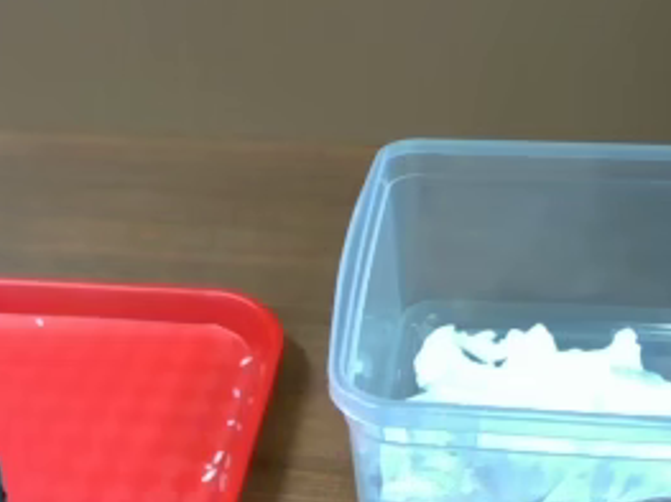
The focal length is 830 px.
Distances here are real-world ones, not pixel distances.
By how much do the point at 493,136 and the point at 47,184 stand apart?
0.321 metres

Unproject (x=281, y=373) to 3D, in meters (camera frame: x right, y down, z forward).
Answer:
(-0.024, 0.057, 0.403)

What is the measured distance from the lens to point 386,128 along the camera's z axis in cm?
62.2

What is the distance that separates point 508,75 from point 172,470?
36.9 cm

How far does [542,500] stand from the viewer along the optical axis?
242 mm

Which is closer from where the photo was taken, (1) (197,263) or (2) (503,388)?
(2) (503,388)

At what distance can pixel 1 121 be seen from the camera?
2.227ft

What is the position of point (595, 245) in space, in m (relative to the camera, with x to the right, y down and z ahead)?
(0.129, -0.003, 0.401)

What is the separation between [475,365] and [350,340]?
109 millimetres

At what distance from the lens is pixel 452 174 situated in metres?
0.381

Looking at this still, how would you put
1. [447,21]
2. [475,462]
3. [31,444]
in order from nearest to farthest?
1. [475,462]
2. [31,444]
3. [447,21]

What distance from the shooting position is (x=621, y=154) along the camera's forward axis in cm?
36.9

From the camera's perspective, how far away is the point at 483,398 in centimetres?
32.9

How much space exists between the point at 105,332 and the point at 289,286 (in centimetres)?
9.8

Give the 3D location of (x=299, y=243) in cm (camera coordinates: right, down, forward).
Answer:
(-2.0, -0.5, 50.4)

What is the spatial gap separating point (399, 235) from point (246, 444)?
115 mm

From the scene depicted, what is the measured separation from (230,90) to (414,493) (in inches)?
17.14

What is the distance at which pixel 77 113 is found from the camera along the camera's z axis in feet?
2.173

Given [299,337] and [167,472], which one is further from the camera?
[299,337]

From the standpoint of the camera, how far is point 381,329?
351 mm

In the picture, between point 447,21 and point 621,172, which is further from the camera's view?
point 447,21

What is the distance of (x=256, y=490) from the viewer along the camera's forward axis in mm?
343

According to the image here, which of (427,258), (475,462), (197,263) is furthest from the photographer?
(197,263)
